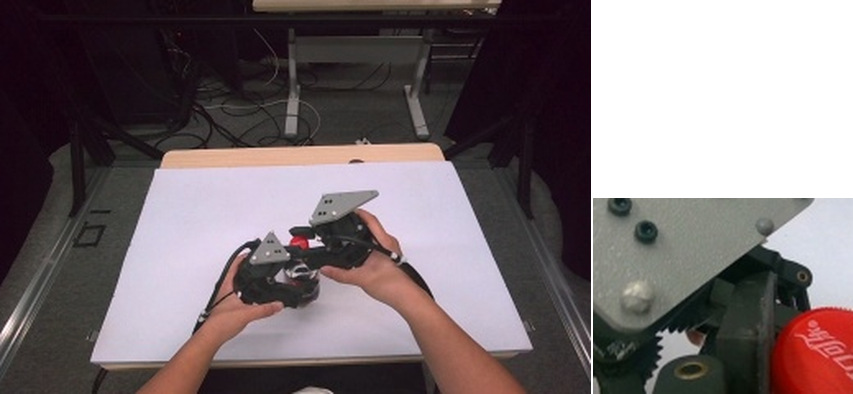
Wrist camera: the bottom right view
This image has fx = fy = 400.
The estimated depth of the spot at (723, 276) from the camera is 14.2 centimeters.
The estimated depth of the spot at (625, 265) from the camera is 6.8 centimeters.
The estimated depth of the spot at (835, 300) from the camera is 33.8 centimeters.
The estimated depth of the red screw cap near (833, 367) from the camera is 9.9 centimeters.
The estimated depth of the spot at (641, 252) from the camera is 7.0 centimeters.
The estimated depth of the spot at (608, 226) from the camera is 6.9 centimeters.
Looking through the camera, the spot at (614, 235) is about 6.9 centimeters away.
